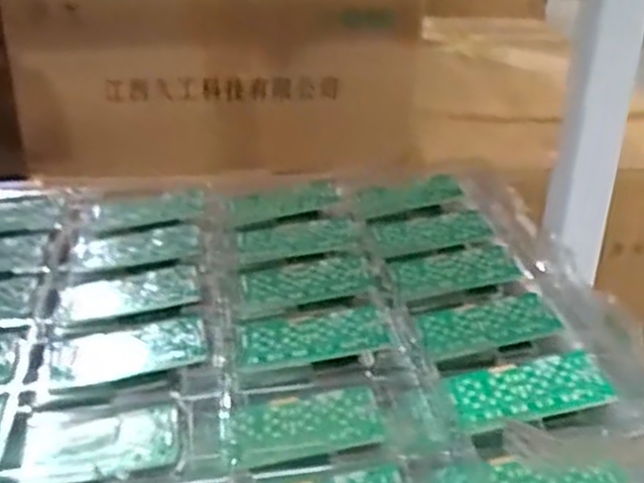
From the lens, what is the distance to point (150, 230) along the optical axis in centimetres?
65.1

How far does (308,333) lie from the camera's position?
517 millimetres

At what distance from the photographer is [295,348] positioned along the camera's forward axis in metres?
0.51

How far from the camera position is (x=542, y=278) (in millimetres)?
591

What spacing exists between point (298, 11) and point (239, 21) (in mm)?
78

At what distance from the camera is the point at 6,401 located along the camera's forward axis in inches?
17.78

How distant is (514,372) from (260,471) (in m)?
0.17

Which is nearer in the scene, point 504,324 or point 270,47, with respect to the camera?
point 504,324

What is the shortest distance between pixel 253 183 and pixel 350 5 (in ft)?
0.99

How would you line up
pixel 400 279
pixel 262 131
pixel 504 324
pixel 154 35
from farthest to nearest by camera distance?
pixel 262 131 → pixel 154 35 → pixel 400 279 → pixel 504 324

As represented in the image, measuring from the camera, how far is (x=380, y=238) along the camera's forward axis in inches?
25.18

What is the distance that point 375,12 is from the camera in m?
1.03

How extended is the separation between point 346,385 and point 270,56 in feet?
2.18

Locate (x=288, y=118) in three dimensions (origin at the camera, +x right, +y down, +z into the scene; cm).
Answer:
(-4.6, -17.1, 111.5)

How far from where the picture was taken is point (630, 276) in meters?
1.32

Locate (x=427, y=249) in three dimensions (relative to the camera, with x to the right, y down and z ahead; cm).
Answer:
(8.3, 0.6, 62.4)

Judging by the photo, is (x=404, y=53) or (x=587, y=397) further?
(x=404, y=53)

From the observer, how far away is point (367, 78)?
3.546 feet

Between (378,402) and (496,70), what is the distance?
4.752ft

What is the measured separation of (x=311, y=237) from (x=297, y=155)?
533 mm

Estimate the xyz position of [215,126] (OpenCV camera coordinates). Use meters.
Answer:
(-0.149, -0.160, 1.122)

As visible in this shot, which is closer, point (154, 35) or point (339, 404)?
point (339, 404)

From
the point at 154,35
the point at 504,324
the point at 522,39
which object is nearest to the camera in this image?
the point at 504,324
